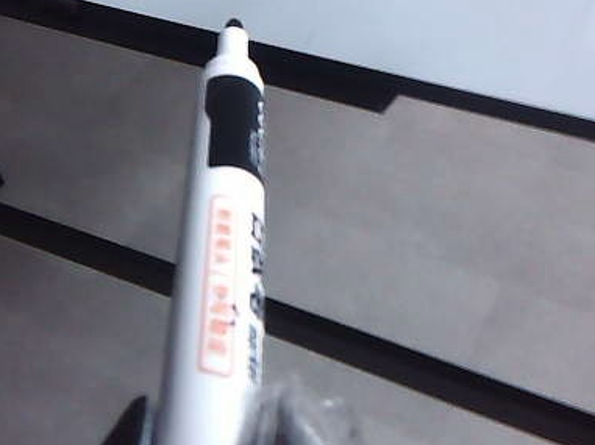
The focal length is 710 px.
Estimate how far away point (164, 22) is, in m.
0.536
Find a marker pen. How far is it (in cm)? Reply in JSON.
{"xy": [213, 372], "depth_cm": 9.3}
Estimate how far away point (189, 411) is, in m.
0.090
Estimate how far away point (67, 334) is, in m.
1.207
